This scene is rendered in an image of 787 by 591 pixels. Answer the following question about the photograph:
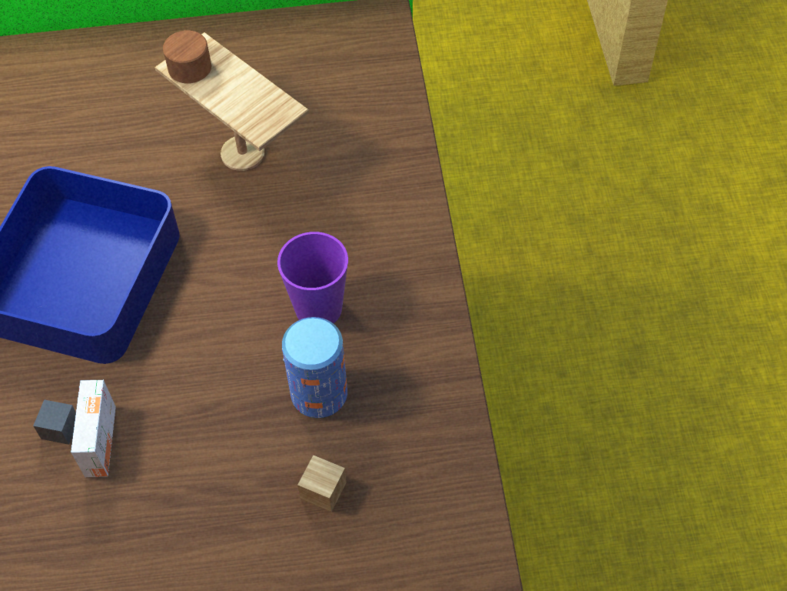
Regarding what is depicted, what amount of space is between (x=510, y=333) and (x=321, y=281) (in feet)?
3.131

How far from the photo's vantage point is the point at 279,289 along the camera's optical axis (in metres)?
1.465

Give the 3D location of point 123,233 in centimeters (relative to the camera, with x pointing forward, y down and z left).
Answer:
(151.0, -7.9, 34.4)

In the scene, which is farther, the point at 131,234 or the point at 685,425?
the point at 685,425

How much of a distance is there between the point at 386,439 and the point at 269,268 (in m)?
0.278

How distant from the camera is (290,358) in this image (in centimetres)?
127.3

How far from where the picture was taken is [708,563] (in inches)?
81.99

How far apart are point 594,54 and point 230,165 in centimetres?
141.7

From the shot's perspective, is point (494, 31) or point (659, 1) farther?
point (494, 31)

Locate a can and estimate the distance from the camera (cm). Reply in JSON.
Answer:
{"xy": [315, 366], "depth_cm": 126.8}

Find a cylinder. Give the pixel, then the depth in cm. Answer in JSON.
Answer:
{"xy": [187, 56], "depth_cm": 144.8}

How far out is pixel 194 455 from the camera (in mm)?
1345

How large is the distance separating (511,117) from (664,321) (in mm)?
600

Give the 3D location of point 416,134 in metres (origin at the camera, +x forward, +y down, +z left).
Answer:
(1.597, -0.217, -0.031)

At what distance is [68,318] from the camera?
4.732ft

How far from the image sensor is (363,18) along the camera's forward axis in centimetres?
171.6

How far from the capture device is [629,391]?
226.9 centimetres

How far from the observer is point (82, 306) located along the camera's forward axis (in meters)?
1.451

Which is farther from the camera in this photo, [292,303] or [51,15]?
[51,15]
